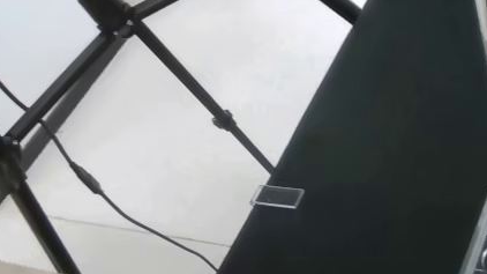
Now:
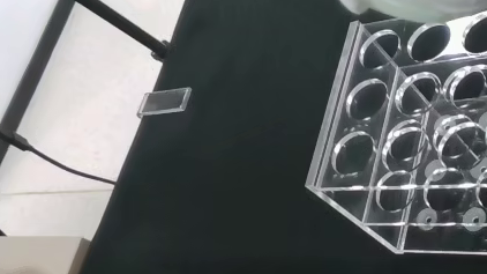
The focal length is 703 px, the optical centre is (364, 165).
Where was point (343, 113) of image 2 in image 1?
[477, 266]
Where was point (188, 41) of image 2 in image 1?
[304, 150]
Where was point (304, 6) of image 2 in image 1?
[416, 143]
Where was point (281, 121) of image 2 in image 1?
[387, 240]
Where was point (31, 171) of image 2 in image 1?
[49, 195]
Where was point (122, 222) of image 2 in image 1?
out of view
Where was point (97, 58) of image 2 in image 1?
[137, 100]
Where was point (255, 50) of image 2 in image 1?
[367, 171]
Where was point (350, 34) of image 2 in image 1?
out of view
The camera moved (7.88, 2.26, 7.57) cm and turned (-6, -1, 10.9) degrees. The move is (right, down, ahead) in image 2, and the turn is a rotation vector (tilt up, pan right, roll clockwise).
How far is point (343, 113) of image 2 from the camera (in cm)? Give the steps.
Match in image 1: (477, 266)
Lens distortion: small
Without the rotation = (477, 266) rotated by (6, 1, -10.9) degrees = (499, 168)
Shift in x = 499 − 343 = 156 px
Pixels from centre = 499 − 364 = 135 px
Depth = (focal length × move right − pixels from centre × move ahead) ÷ shift = (703 × 7.88 − 135 × 7.57) ÷ 156 = (5539.64 − 1021.95) ÷ 156 = 4517.69 ÷ 156 = 29.0 cm
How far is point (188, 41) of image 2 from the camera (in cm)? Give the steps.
Match in image 1: (304, 150)
Lens distortion: small
Without the rotation = (304, 150) rotated by (6, 1, -10.9) degrees = (307, 87)
Shift in x = 307 − 188 = 119 px
Pixels from centre = 307 − 364 = -57 px
Depth = (focal length × move right − pixels from centre × move ahead) ÷ shift = (703 × 7.88 − (-57) × 7.57) ÷ 119 = (5539.64 − (-431.49)) ÷ 119 = 5971.13 ÷ 119 = 50.2 cm
